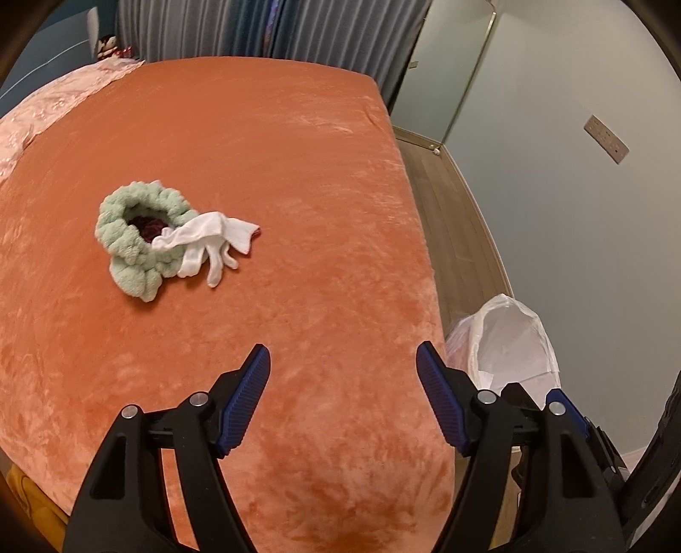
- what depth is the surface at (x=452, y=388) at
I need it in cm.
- 8.4 centimeters
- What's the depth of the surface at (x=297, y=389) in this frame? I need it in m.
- 0.268 meters
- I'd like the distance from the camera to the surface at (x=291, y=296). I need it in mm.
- 329 millimeters
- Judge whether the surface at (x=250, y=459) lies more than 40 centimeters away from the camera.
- no
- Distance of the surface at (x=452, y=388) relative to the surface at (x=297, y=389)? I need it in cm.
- 22.1 centimeters
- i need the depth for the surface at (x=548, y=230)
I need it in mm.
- 894 millimeters
